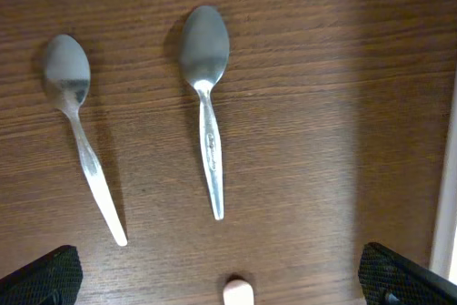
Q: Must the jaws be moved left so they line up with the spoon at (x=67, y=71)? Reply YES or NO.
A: YES
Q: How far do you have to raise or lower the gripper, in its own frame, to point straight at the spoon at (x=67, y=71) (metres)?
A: 0.043 m up
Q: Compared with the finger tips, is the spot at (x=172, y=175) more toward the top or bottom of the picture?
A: top
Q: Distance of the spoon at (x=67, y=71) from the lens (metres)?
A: 0.162 m
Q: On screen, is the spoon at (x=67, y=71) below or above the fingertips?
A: above
